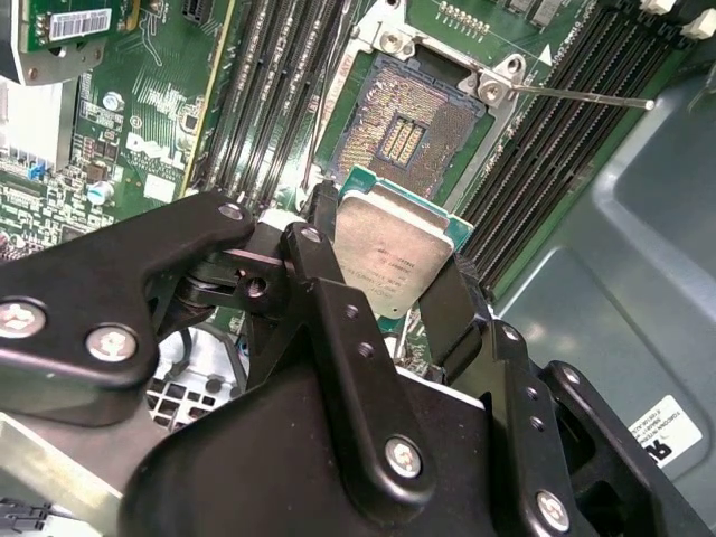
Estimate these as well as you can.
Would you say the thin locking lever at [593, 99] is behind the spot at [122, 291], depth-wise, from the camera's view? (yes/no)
yes

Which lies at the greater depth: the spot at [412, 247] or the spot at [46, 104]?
spot at [46, 104]

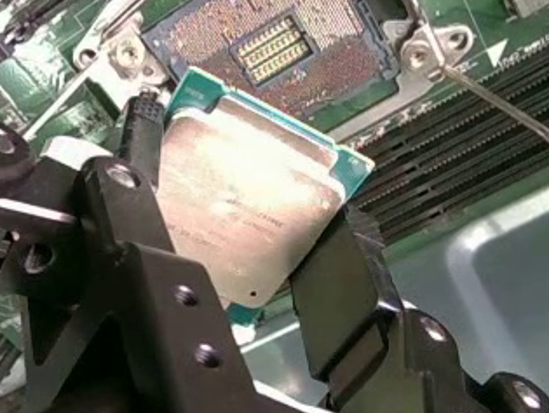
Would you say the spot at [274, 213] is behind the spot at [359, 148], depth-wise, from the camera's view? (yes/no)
no

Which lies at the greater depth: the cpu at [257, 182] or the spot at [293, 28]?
spot at [293, 28]

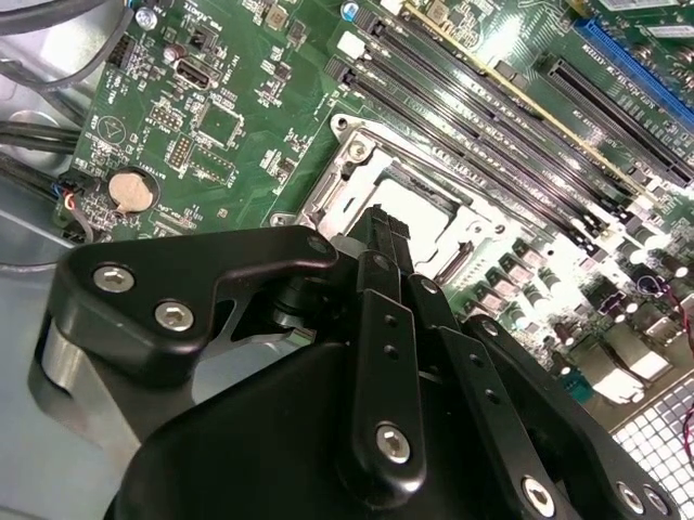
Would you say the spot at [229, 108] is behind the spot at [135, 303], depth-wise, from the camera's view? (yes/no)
yes

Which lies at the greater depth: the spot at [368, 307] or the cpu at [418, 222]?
cpu at [418, 222]

